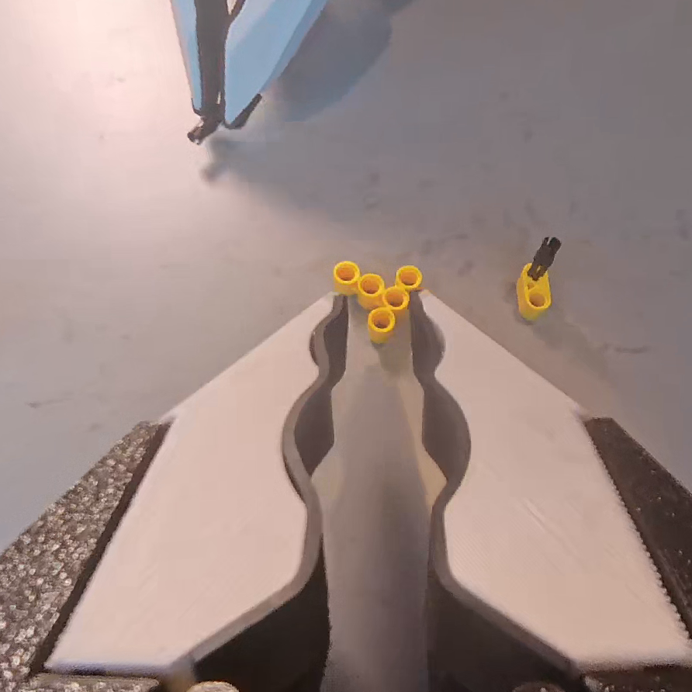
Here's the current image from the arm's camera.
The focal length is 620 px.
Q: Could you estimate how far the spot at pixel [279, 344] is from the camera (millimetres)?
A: about 116 mm
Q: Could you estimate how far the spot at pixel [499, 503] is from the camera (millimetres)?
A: about 80 mm
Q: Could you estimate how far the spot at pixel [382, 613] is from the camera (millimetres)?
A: about 149 mm
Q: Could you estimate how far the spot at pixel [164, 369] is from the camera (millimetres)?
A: about 175 mm
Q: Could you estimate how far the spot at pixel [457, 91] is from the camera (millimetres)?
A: about 220 mm
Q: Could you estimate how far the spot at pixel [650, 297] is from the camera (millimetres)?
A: about 186 mm
